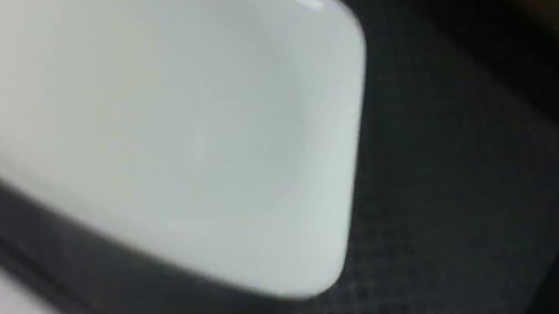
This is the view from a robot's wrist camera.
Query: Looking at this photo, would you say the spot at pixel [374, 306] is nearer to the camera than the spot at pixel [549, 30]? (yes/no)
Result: yes
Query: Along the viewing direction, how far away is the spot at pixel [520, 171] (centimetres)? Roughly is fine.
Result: ~43 centimeters
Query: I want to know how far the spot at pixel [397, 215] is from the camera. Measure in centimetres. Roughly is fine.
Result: ~41 centimeters
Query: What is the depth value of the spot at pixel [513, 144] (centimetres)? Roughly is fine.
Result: ~44 centimeters
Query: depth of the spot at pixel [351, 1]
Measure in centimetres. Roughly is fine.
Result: ~46 centimeters
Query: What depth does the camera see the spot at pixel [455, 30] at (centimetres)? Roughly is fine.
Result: ~46 centimeters
